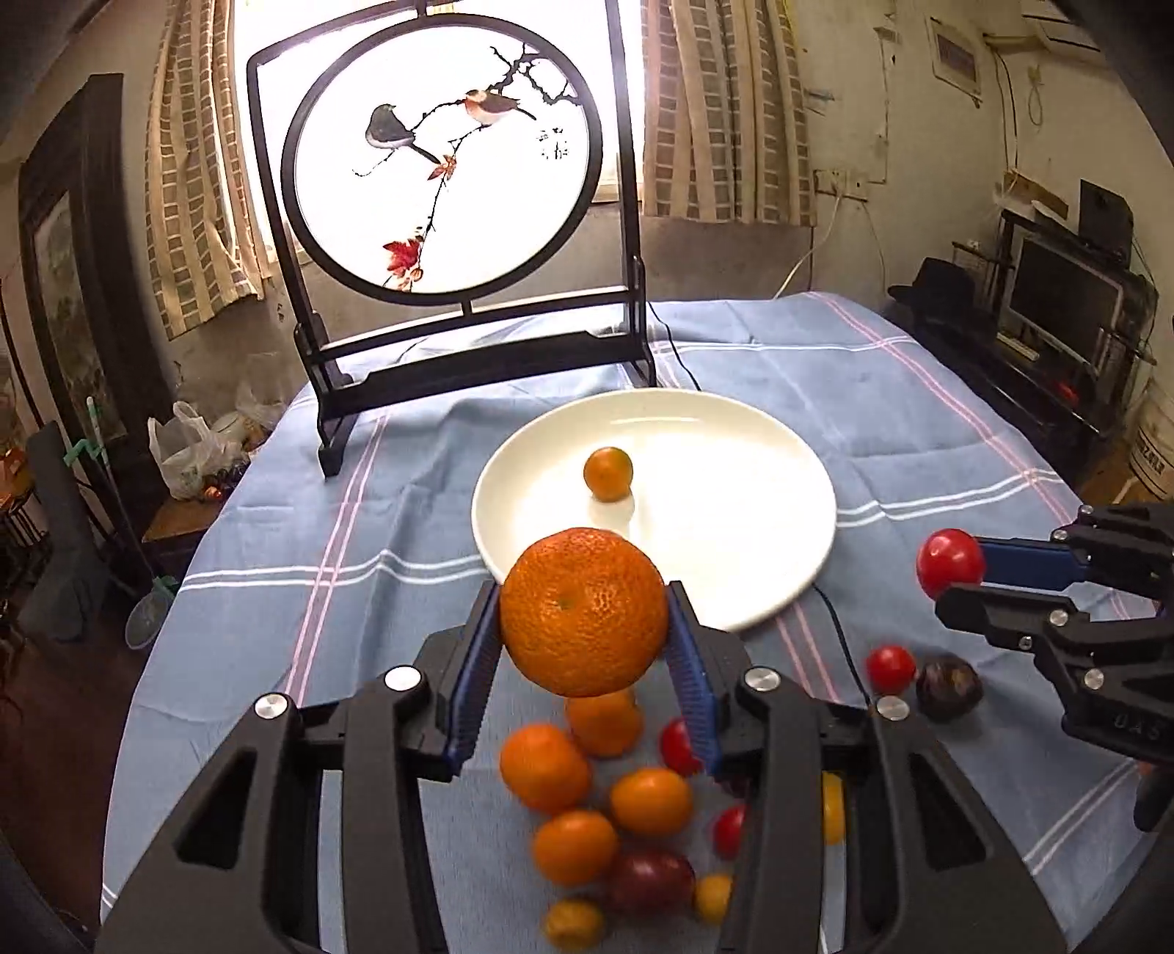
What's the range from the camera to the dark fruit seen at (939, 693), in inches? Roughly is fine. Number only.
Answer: 7
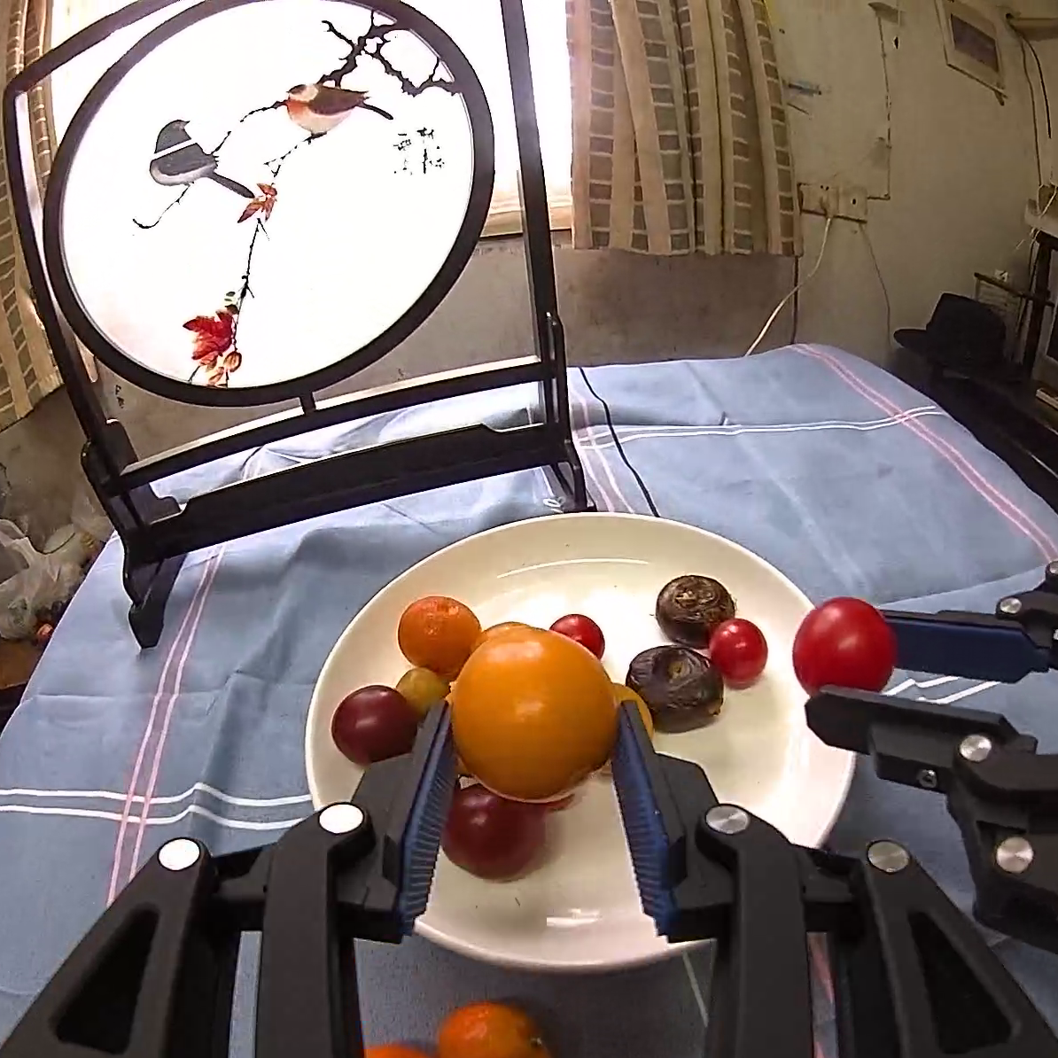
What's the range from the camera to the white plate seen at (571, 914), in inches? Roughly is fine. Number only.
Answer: 7
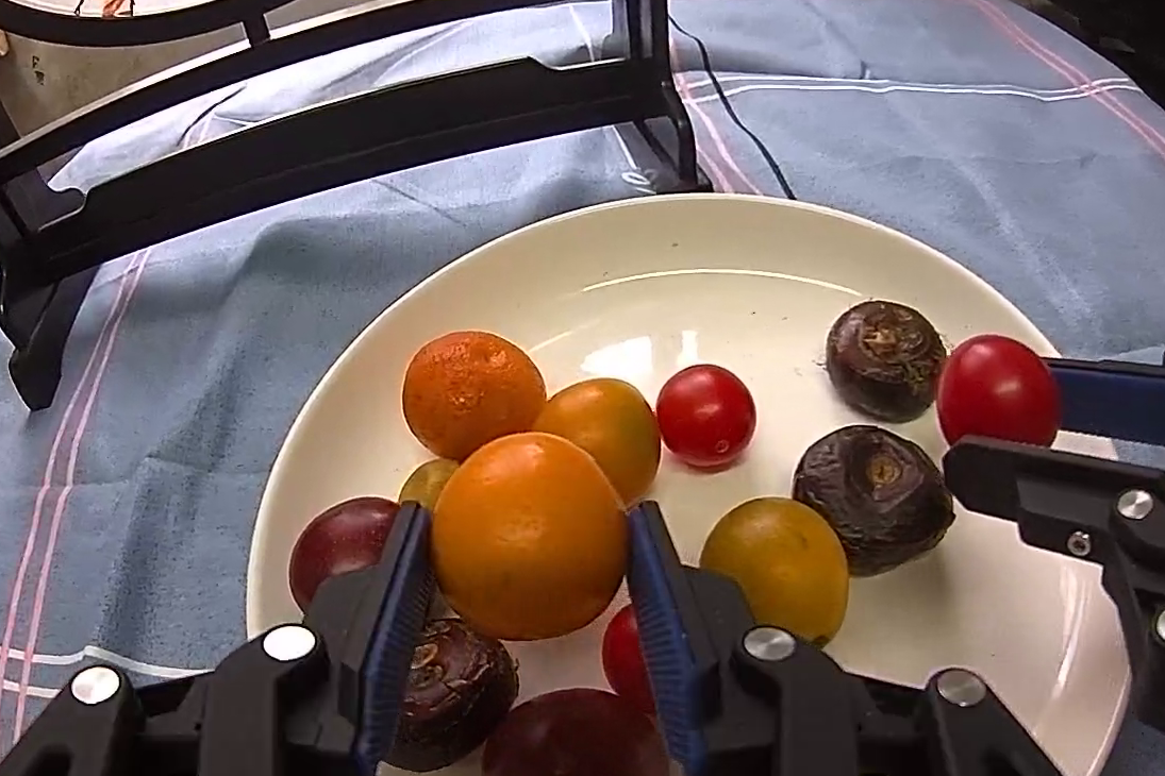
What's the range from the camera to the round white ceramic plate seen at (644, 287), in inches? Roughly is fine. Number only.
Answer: 9
